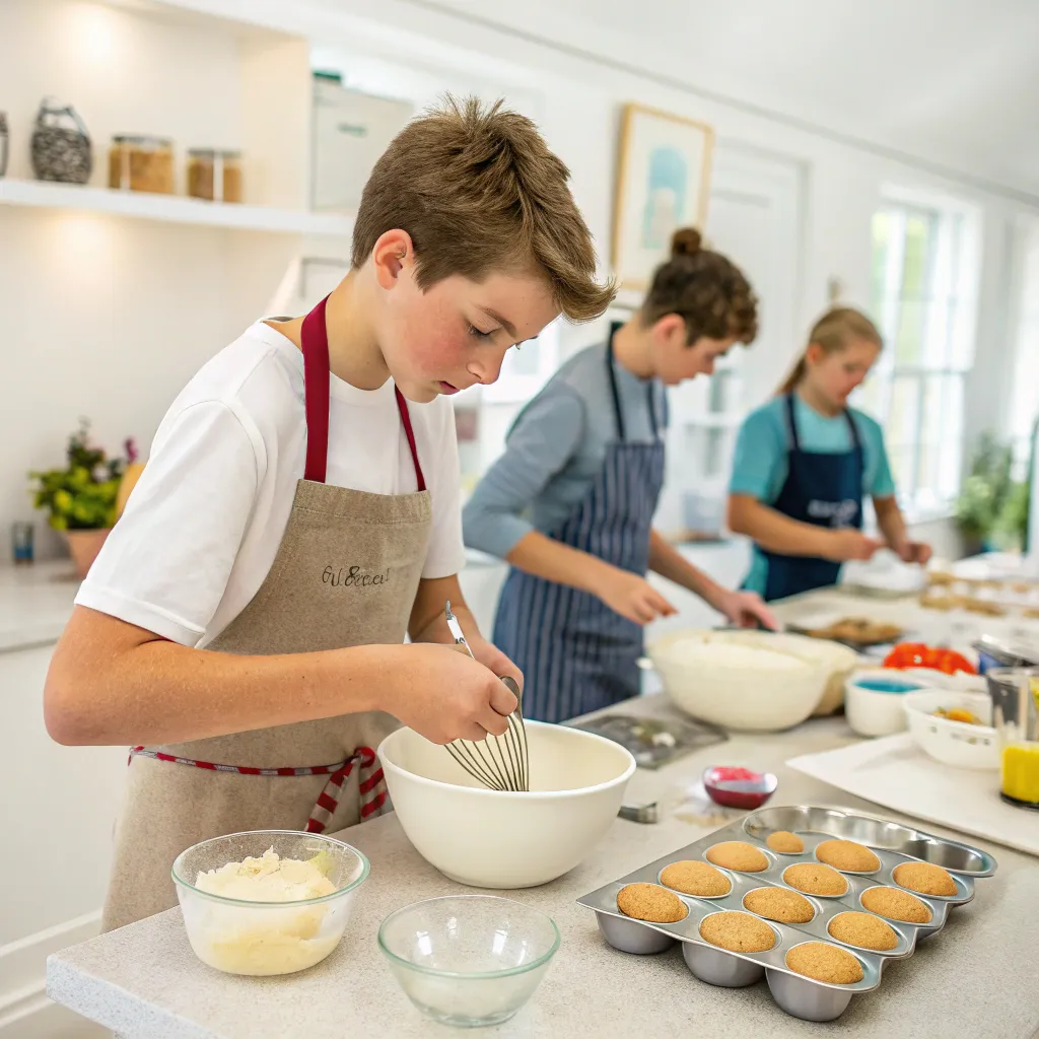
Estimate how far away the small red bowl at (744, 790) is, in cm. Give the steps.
Endpoints: (702, 777), (777, 786)
Actual size ~ 10.1 cm
Size in pixels = sqrt((777 - 702)**2 + (786 - 777)**2) = 76 px
Focal length ~ 1160 px
Distance = focal length * actual size / size in pixels = 1160 * 10.1 / 76 = 154.2 cm
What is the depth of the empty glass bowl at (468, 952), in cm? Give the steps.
Endpoints: (378, 943), (559, 943)
Actual size ~ 15.8 cm
Size in pixels = 559 - 378 = 181 px
Distance = focal length * actual size / size in pixels = 1160 * 15.8 / 181 = 101.3 cm
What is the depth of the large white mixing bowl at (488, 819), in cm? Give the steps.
Endpoints: (386, 782), (636, 770)
Actual size ~ 26.1 cm
Size in pixels = sqrt((636 - 386)**2 + (782 - 770)**2) = 250 px
Distance = focal length * actual size / size in pixels = 1160 * 26.1 / 250 = 121.1 cm
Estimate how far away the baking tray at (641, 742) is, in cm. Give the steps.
Endpoints: (573, 724), (728, 736)
Actual size ~ 24.6 cm
Size in pixels = sqrt((728 - 573)**2 + (736 - 724)**2) = 155 px
Distance = focal length * actual size / size in pixels = 1160 * 24.6 / 155 = 184.1 cm
